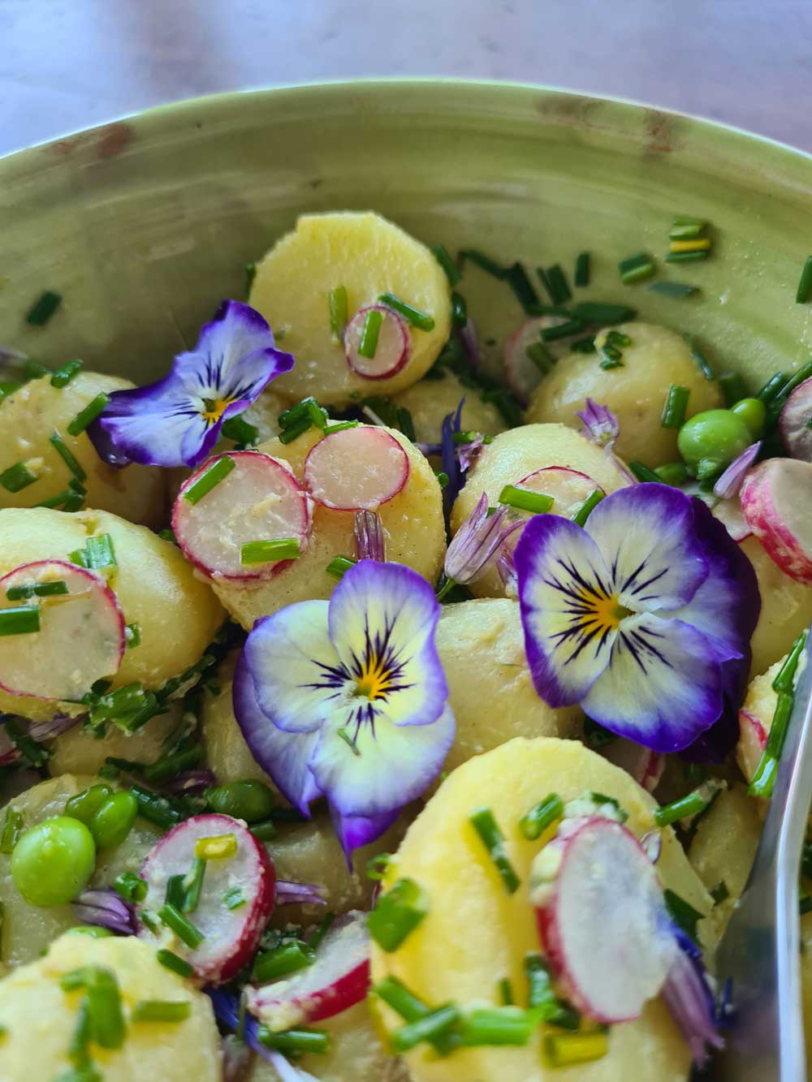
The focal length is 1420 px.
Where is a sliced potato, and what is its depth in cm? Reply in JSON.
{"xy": [363, 280], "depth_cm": 20.9}
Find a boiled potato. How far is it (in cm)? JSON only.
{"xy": [338, 536], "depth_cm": 18.5}
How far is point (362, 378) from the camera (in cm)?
20.8
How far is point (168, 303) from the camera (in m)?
0.218
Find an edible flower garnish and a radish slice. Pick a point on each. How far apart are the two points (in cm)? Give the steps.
Edible flower garnish: pixel (349, 698), depth ≈ 17.4 cm
Radish slice: pixel (602, 919), depth ≈ 15.2 cm
Difference in the image plane ≈ 3.5 cm
Depth difference = 17.4 − 15.2 = 2.2 cm
Distance = √(difference in the image plane² + depth difference²) = √(3.5² + 2.2²) = 4.1 cm
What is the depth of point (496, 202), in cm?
21.5
